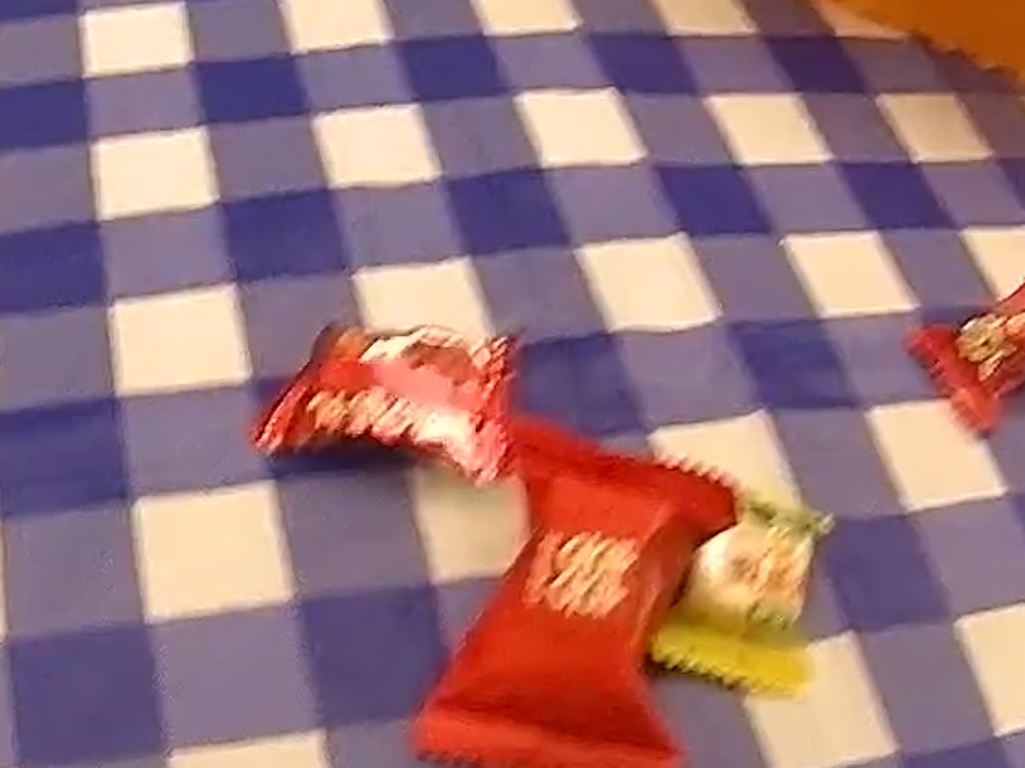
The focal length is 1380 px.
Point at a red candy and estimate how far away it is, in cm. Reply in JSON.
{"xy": [430, 392], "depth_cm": 27.8}
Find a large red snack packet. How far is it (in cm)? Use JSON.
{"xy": [542, 689], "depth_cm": 24.1}
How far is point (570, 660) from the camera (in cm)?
23.9
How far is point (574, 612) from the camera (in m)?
0.24
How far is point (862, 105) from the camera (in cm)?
36.3
